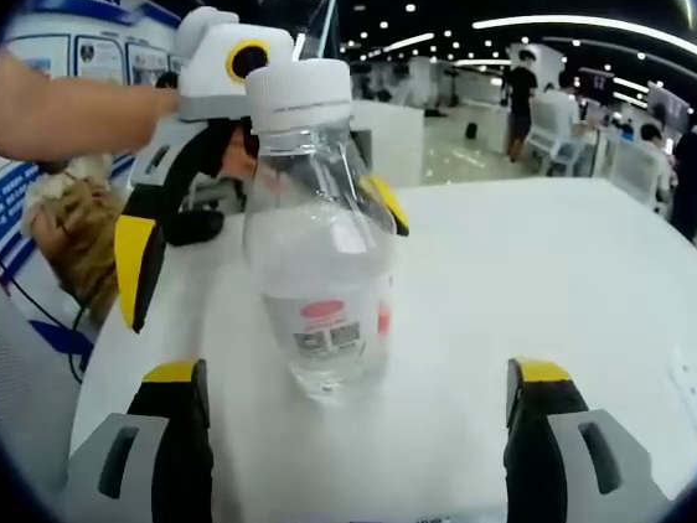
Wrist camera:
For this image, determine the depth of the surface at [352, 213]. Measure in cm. 8.1 centimetres
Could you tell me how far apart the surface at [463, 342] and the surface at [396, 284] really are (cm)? 8.5 centimetres
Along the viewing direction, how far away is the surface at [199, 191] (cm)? 121.0 centimetres
